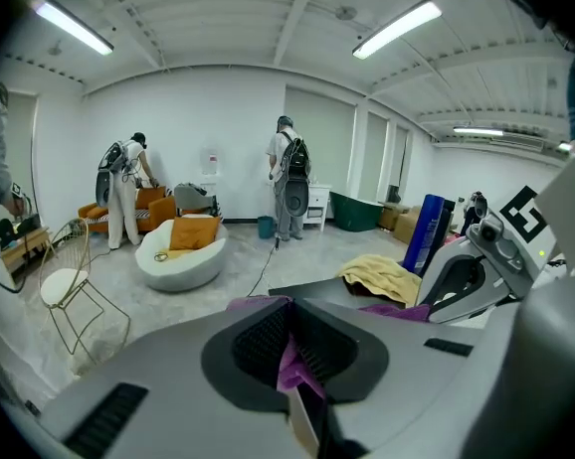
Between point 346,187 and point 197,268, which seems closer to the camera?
point 197,268

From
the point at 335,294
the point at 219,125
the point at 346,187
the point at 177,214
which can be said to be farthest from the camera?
the point at 346,187

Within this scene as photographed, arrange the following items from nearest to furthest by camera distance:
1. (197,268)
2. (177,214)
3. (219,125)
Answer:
(197,268)
(177,214)
(219,125)

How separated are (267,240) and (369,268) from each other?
2006 millimetres

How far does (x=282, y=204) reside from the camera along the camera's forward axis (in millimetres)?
2023

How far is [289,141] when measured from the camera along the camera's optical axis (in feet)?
5.62

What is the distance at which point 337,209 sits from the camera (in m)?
2.75

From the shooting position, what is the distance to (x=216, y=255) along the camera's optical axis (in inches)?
50.21

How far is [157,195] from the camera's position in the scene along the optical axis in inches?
84.52

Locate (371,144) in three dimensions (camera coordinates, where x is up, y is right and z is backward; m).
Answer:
(2.064, 2.035, -3.016)

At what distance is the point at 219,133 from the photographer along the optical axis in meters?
2.14

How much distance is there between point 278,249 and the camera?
199.6 cm

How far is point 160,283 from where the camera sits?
1.04 metres

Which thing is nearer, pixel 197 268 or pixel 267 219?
pixel 197 268

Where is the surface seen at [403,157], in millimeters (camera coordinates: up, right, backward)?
(2098, 3390, -3417)

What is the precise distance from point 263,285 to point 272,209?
1.33 m

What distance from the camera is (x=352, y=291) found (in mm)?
248

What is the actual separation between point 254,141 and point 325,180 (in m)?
1.67

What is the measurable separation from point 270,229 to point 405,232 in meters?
2.52

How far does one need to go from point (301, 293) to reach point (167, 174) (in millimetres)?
3055

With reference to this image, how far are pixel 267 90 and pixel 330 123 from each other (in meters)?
1.43

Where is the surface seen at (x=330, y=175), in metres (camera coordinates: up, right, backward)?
(1.188, 0.943, -3.074)

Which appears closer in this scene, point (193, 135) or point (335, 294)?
point (335, 294)
